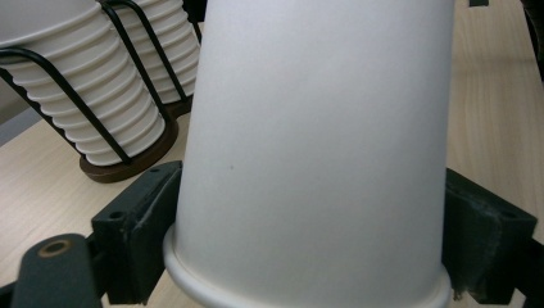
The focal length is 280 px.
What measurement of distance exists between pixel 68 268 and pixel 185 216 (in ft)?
0.084

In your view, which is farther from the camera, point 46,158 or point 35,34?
point 46,158

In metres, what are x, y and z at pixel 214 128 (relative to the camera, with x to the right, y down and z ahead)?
(-0.013, -0.006, 0.064)

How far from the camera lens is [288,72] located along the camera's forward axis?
5.6 centimetres

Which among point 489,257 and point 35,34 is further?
point 35,34

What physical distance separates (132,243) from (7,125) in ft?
5.613

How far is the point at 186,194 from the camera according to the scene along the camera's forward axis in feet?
0.235

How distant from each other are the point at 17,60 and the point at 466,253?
10.93 inches

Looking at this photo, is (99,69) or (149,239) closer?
(149,239)

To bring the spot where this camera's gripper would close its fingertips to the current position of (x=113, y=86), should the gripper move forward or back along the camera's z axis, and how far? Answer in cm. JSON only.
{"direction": "forward", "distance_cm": 11.8}

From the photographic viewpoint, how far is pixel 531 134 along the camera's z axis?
0.197m

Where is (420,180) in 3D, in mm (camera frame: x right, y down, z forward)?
(32, 6, 60)

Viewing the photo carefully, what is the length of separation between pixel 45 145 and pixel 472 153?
465 millimetres

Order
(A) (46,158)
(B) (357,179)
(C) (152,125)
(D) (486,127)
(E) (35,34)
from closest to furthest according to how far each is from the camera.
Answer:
(B) (357,179) < (E) (35,34) < (D) (486,127) < (C) (152,125) < (A) (46,158)

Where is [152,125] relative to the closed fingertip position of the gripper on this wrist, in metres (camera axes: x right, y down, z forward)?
(-0.126, -0.036, 0.156)

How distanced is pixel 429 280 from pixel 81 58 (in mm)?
251

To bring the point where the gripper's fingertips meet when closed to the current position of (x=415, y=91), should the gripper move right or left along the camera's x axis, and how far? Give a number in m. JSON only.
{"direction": "right", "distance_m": 0.020}

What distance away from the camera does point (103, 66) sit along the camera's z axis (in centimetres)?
22.2

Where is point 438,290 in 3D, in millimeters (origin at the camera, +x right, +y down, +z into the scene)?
(40, 33, 67)

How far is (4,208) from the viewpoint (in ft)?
0.917

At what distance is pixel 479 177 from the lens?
0.594 feet

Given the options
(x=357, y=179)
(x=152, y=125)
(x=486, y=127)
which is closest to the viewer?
(x=357, y=179)

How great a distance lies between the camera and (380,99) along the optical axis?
0.055m

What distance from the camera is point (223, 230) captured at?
62mm

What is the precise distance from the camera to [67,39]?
0.199 m

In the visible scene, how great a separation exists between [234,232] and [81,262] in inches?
1.27

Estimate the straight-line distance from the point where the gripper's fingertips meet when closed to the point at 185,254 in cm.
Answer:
5.6
